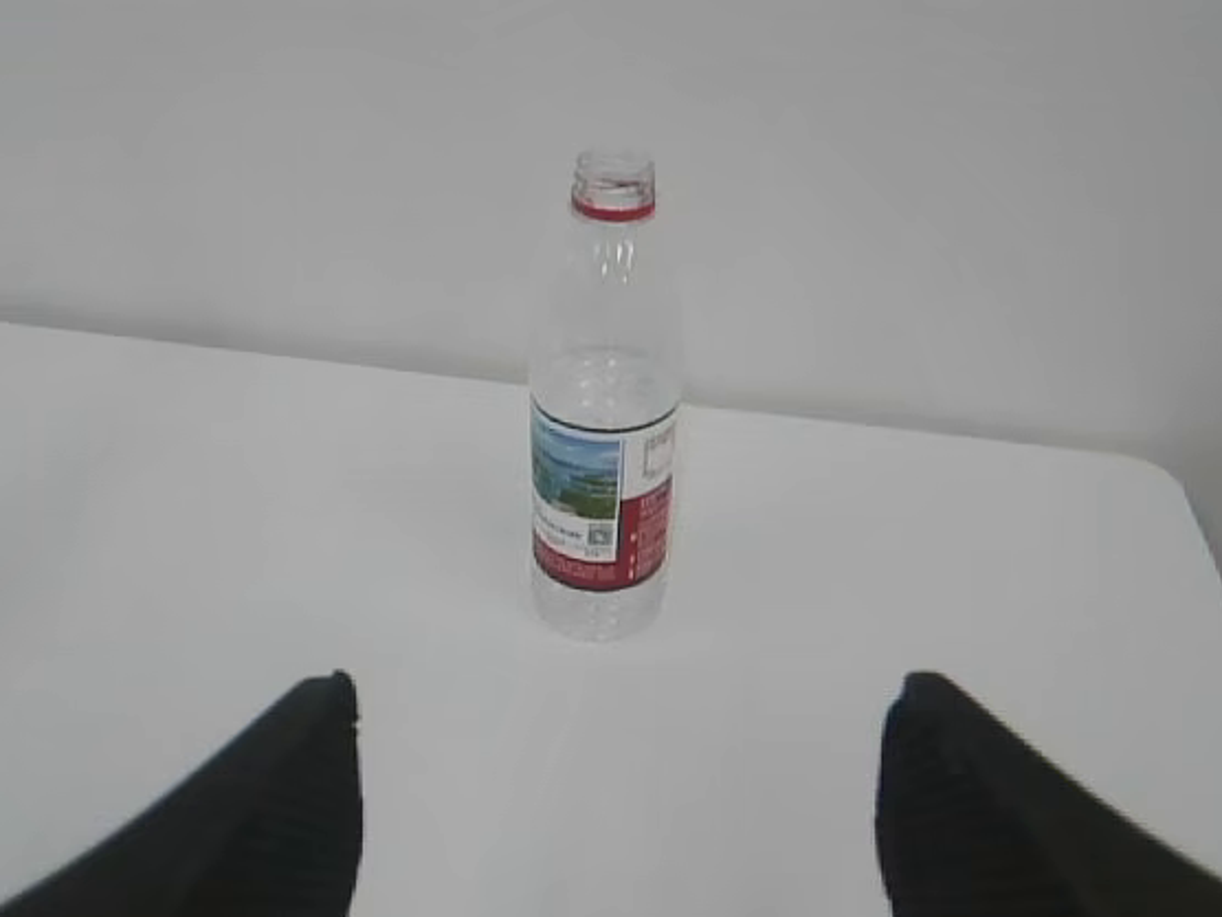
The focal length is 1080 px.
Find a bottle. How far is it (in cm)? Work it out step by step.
Location: (607, 379)
Edge pixels: (532, 395), (678, 395)
Size in the image = 678 − 532 = 146 px
Real size ≈ 5.8 cm
Distance from the camera = focal length × real size / size in the image = 1080 × 5.8 / 146 = 42.9 cm
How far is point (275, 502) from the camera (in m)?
0.570
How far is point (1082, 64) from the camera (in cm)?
52.8
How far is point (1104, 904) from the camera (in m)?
0.075
